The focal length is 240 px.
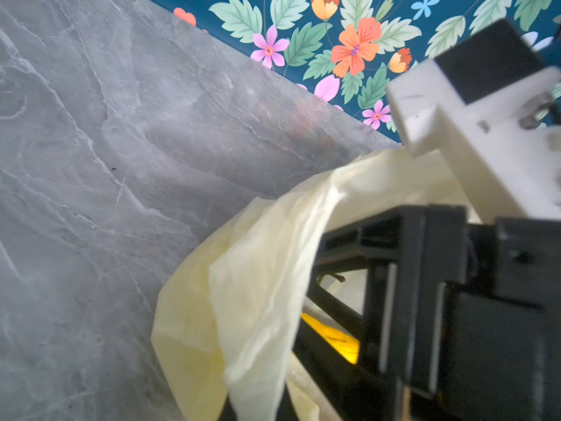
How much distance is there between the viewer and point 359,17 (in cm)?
35.9

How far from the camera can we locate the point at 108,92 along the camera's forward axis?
0.671ft

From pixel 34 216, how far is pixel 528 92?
24.8cm

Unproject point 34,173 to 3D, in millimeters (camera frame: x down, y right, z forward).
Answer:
(-24, -168, 147)

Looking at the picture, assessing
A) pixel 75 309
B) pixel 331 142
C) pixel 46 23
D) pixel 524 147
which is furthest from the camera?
pixel 331 142

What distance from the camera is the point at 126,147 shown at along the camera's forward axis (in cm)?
19.0

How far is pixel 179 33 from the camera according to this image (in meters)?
0.299

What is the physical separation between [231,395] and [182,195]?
0.541 ft

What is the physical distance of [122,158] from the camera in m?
0.184

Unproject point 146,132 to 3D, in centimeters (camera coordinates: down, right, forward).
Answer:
(-6.7, -12.4, 20.7)

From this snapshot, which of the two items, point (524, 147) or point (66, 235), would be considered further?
point (66, 235)

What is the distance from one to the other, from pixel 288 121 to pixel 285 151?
0.058 meters

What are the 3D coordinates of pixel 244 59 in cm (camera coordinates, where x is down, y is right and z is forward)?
(-21.1, -5.5, 35.0)

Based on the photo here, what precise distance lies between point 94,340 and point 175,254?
6.7 cm

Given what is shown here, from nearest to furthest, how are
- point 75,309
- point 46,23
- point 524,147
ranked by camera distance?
point 524,147 → point 75,309 → point 46,23

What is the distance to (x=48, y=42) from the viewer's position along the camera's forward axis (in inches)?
7.70

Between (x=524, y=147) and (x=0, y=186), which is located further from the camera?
(x=0, y=186)

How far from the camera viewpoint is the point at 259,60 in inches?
15.46

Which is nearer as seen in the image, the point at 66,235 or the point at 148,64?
the point at 66,235

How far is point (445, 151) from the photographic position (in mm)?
104

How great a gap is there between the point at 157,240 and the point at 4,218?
87mm

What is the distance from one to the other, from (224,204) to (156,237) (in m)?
0.066

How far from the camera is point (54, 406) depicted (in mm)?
109
